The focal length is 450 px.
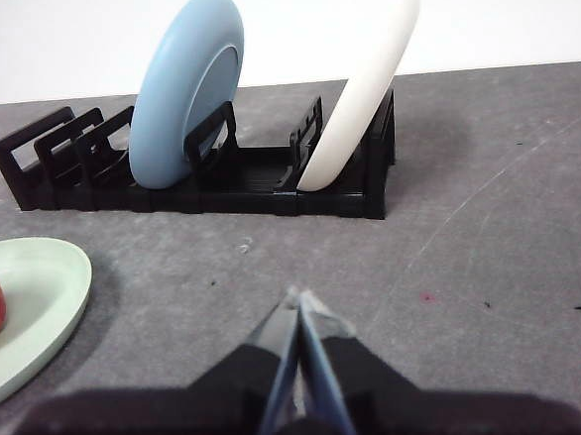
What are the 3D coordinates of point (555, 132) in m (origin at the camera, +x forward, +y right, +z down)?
(0.476, 0.284, -0.092)

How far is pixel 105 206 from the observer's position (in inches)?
18.56

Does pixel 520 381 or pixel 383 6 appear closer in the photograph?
pixel 520 381

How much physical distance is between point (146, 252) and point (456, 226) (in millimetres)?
266

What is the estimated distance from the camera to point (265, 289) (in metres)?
0.332

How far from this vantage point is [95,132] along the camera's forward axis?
46.2 cm

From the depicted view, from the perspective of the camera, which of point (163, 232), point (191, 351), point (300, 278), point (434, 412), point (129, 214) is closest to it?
point (434, 412)

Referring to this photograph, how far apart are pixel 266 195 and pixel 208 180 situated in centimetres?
7.6

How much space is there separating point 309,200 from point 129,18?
58.6 cm

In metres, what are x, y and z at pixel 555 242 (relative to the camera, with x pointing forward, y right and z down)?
(0.326, 0.195, 0.018)

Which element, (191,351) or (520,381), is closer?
(520,381)

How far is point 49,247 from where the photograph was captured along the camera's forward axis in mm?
384

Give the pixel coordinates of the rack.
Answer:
(233, 183)

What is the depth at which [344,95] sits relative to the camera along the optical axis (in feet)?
1.000

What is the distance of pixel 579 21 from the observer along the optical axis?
636 millimetres

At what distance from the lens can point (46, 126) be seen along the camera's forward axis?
1.714 feet

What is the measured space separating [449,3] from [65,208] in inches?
23.35

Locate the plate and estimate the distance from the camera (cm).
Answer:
(30,297), 36.5 cm

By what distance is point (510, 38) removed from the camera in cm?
66.7
